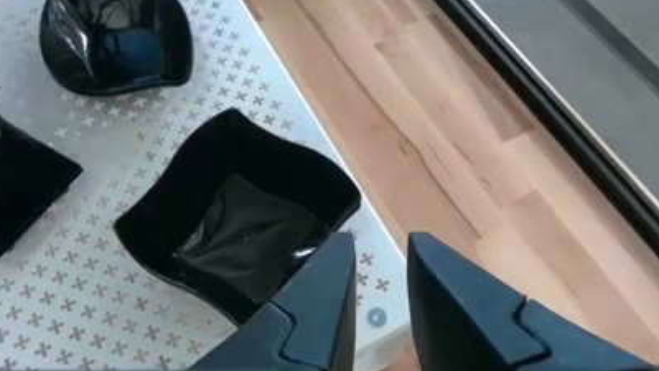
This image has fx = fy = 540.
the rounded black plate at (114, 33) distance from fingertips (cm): 26.9
